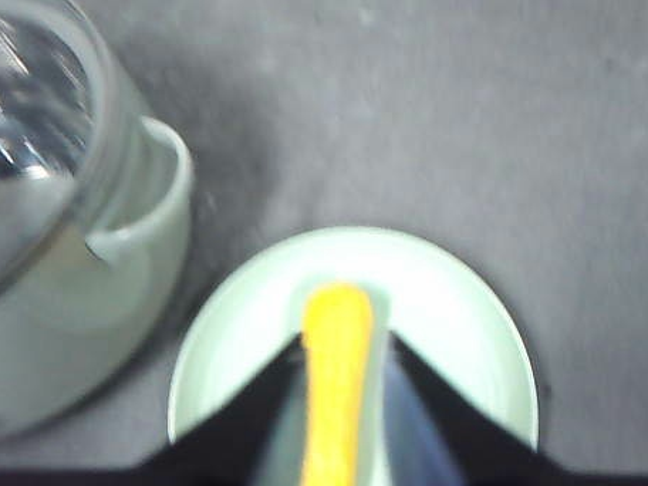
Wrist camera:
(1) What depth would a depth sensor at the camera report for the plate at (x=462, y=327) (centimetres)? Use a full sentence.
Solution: The scene depth at the plate at (x=462, y=327) is 37.4 cm.
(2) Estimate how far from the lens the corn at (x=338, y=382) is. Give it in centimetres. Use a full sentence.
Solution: In this image, the depth of the corn at (x=338, y=382) is roughly 34.0 cm.
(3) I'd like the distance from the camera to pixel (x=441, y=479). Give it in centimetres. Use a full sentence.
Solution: The camera is separated from pixel (x=441, y=479) by 8.2 cm.
